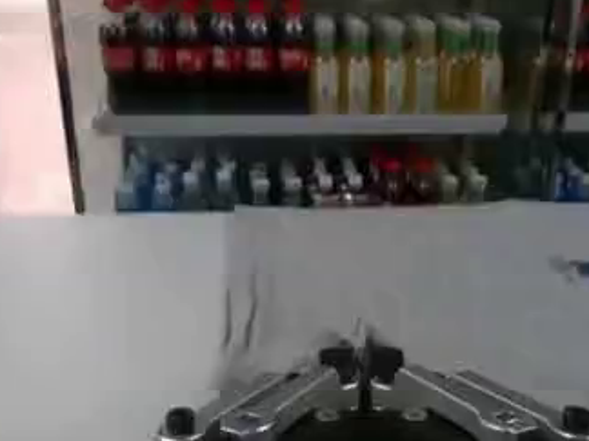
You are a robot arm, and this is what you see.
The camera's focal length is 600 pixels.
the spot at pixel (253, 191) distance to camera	4.4 feet
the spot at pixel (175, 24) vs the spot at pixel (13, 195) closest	The spot at pixel (175, 24)
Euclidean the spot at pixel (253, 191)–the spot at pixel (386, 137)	1.2 feet
